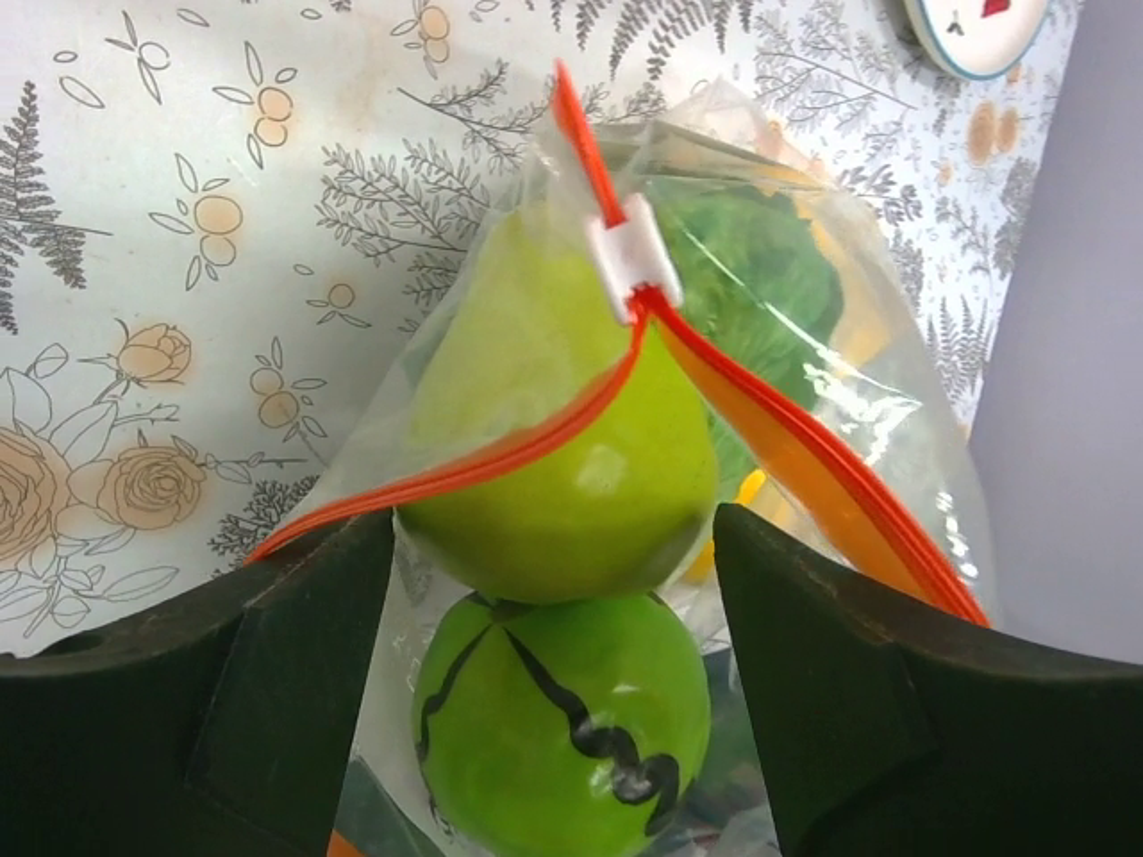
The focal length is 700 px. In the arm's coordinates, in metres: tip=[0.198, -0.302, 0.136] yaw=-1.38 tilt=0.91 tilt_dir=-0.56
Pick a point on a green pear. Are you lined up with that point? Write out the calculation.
Green pear: pixel (581, 516)
Spot straight below the gripper: (551, 519)
Gap right in the picture: about -0.001 m
Gap up in the picture: about 0.003 m
Picture right, in the arm's axes = (cos(yaw), sin(yaw)) = (cos(-1.38), sin(-1.38)) = (0.190, -0.982)
Picture up, in the arm's axes = (-sin(yaw), cos(yaw)) = (0.982, 0.190)
Move = gap right * picture right + gap up * picture up = -0.001 * (0.190, -0.982) + 0.003 * (0.982, 0.190) = (0.003, 0.002) m
New position = tip + move = (0.198, -0.302) + (0.003, 0.002) = (0.201, -0.300) m
Distance to move = sqrt(0.003^2 + 0.002^2) = 0.004 m
Lined up (within 0.02 m)? 0.004 < 0.02, so yes
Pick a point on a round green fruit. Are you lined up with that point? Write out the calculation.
Round green fruit: pixel (563, 732)
Spot straight below the gripper: (551, 519)
Gap right in the picture: about -0.004 m
Gap up in the picture: about -0.047 m
Picture right, in the arm's axes = (cos(yaw), sin(yaw)) = (cos(-1.38), sin(-1.38)) = (0.190, -0.982)
Picture up, in the arm's axes = (-sin(yaw), cos(yaw)) = (0.982, 0.190)
Move = gap right * picture right + gap up * picture up = -0.004 * (0.190, -0.982) + (-0.047) * (0.982, 0.190) = (-0.047, -0.005) m
New position = tip + move = (0.198, -0.302) + (-0.047, -0.005) = (0.151, -0.307) m
Distance to move = sqrt((-0.047)^2 + (-0.005)^2) = 0.047 m
Lined up (within 0.02 m)? 0.047 >= 0.02, so no
